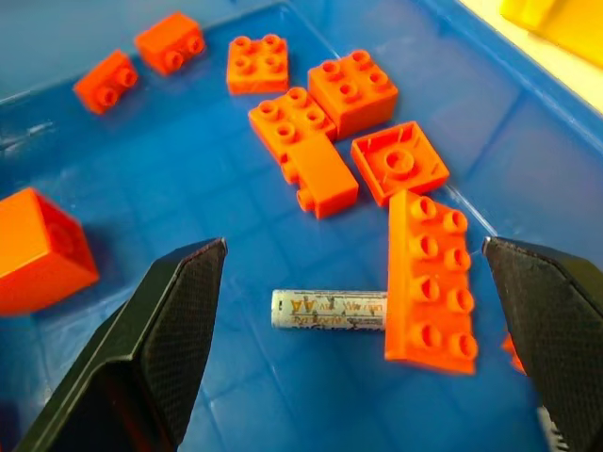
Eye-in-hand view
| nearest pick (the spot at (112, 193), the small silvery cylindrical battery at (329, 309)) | small silvery cylindrical battery at (329, 309) |
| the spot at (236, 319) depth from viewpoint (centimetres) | 14.0 |
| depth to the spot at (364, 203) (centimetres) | 16.2 |
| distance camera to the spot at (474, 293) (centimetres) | 14.4 |
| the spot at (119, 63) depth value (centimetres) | 19.2 |
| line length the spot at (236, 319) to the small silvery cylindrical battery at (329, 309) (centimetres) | 3.5 |
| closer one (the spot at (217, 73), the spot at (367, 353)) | spot at (367, 353) |
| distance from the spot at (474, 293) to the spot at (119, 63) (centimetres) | 20.2 |
